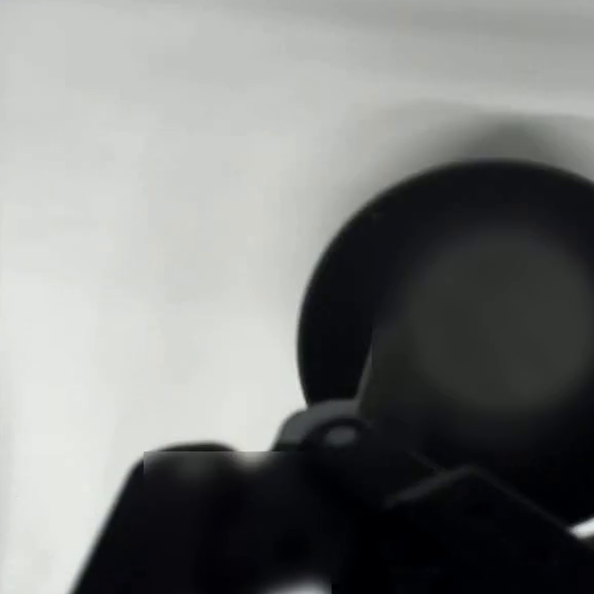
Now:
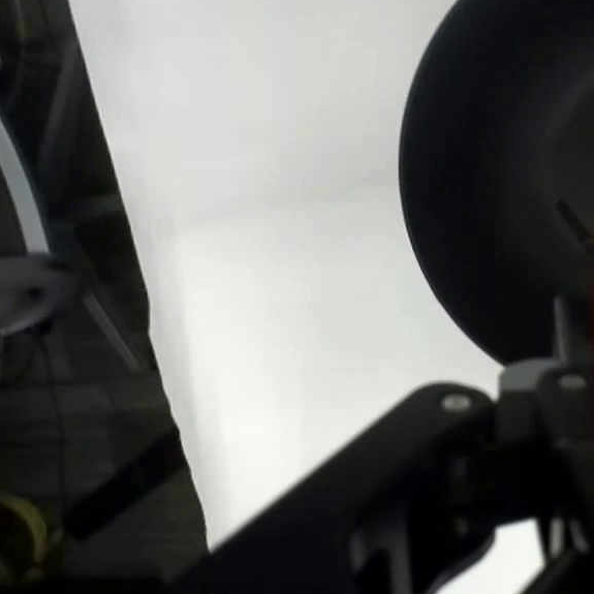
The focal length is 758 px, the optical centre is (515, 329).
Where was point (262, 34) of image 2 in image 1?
[170, 43]
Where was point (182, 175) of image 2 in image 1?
[31, 151]
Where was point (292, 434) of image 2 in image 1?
[110, 451]
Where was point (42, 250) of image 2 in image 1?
out of view
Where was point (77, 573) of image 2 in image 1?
out of view
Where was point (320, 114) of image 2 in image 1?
[220, 151]
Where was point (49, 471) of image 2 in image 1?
out of view
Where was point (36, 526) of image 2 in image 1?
out of view
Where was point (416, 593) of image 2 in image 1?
on the gripper
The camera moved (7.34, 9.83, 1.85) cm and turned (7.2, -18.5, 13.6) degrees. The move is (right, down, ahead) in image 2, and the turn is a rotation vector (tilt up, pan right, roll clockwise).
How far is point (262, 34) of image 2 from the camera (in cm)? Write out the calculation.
Same point in image 1: (170, 43)
Lens distortion: small
Corrected for the turn = (170, 43) rotated by (-7.2, 18.5, -13.6) degrees = (401, 219)
Shift in y = 219 - 34 = 185 px
Pixels from centre = 219 - 329 = -110 px
Depth = (focal length * move down - pixels from centre * move ahead) / shift = (758 * 9.83 - (-110) * 1.85) / 185 = (7451.14 - (-203.5)) / 185 = 7654.64 / 185 = 41.4 cm
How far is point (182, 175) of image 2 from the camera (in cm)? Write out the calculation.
Same point in image 1: (31, 151)
Lens distortion: small
Corrected for the turn = (31, 151) rotated by (-7.2, 18.5, -13.6) degrees = (315, 340)
Shift in y = 340 - 175 = 165 px
Pixels from centre = 340 - 329 = 11 px
Depth = (focal length * move down - pixels from centre * move ahead) / shift = (758 * 9.83 - 11 * 1.85) / 165 = (7451.14 - 20.35) / 165 = 7430.79 / 165 = 45.0 cm
